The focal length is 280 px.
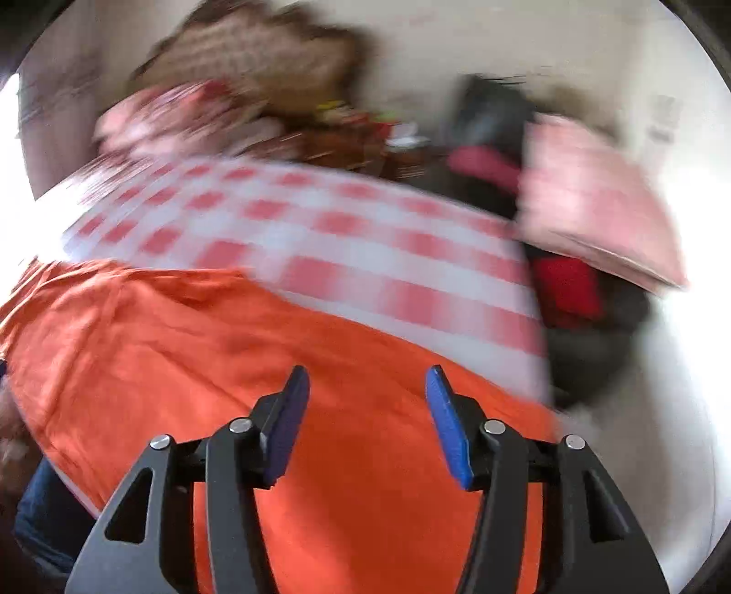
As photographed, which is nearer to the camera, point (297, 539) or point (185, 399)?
point (297, 539)

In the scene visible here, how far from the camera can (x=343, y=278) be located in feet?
0.934

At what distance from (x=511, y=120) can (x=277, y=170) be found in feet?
2.779

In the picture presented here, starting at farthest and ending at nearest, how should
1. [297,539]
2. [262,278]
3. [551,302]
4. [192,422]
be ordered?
[551,302] → [262,278] → [192,422] → [297,539]

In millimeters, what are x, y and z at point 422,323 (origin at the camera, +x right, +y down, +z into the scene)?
(52, 18, 261)

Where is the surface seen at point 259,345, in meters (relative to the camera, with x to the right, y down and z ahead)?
(-0.079, 0.030, 0.196)

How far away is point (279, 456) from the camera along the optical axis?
7.3cm

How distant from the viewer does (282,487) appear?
5.31 inches

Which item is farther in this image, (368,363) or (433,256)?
(433,256)

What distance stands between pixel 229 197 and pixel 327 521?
0.424m

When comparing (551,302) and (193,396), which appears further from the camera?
(551,302)

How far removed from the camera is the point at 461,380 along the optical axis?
0.648 ft

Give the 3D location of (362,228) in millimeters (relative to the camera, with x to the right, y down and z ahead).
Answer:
(-5, -97, 352)

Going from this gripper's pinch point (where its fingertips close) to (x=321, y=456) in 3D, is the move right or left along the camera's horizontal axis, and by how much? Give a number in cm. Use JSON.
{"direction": "left", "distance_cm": 2.9}

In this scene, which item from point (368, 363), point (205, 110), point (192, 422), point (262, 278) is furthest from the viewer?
point (205, 110)

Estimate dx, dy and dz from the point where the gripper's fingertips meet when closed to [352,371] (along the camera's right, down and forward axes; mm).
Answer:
(-11, 11, 65)

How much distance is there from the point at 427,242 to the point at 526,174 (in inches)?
26.89

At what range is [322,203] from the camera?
384 millimetres

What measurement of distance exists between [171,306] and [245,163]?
384 mm

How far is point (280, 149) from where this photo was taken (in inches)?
43.06

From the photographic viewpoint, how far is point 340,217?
0.362 metres

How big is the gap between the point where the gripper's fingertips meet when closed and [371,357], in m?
0.075

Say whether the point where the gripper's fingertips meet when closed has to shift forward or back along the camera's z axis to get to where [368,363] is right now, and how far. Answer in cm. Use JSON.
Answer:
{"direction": "forward", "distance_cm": 7.2}

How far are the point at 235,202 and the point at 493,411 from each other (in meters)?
0.407

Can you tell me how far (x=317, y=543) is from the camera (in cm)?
11.3

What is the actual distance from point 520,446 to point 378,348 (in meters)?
0.150

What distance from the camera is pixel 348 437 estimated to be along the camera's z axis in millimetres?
164
